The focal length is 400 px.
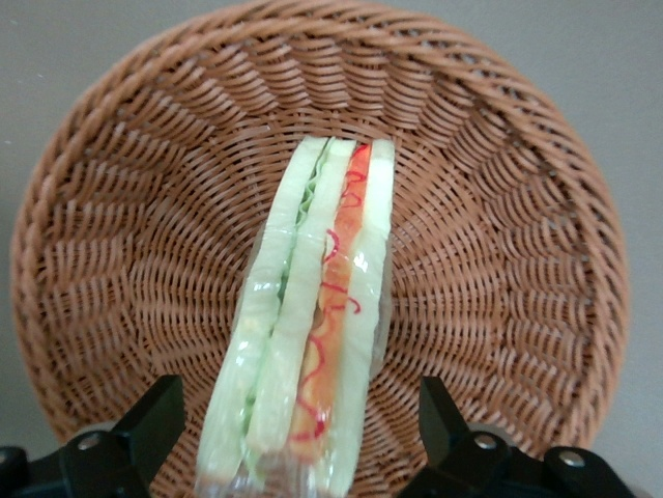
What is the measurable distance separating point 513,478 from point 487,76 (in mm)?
145

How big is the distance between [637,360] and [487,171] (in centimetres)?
15.7

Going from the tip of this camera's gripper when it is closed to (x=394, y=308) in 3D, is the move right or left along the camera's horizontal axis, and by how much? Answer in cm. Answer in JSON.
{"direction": "right", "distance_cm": 4.7}

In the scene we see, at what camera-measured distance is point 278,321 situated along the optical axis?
0.454 feet

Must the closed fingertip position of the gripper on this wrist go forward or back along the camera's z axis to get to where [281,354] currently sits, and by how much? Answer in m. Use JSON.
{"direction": "back", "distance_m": 0.032}

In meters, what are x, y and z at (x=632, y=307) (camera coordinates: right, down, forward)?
(0.177, 0.032, 0.237)

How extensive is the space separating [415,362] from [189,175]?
169 millimetres

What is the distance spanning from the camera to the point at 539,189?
0.602ft

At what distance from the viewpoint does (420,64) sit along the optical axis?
6.64 inches

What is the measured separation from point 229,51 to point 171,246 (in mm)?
113

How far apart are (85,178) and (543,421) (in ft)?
0.845

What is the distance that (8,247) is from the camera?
0.807 ft

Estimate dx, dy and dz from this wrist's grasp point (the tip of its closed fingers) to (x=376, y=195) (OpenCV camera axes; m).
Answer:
(0.030, -0.077, 0.005)

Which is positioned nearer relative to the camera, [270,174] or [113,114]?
[113,114]

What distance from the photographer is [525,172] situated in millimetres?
186

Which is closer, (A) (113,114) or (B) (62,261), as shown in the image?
(A) (113,114)

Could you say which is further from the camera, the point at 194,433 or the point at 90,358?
the point at 194,433

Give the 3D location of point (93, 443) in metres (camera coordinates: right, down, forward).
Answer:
(-0.063, 0.049, 0.104)

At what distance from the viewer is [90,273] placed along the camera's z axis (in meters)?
0.218

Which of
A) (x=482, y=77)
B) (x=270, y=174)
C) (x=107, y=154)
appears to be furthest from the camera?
(x=270, y=174)

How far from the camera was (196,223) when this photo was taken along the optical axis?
228 millimetres

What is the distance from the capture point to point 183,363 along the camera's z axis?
0.246 meters

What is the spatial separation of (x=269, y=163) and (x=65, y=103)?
0.123m

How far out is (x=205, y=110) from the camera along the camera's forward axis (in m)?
0.201

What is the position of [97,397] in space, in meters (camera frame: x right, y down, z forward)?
(-0.133, 0.080, 0.224)

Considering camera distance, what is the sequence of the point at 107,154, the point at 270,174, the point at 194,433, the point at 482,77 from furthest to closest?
the point at 194,433, the point at 270,174, the point at 107,154, the point at 482,77

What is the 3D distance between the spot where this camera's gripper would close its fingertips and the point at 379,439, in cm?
11.4
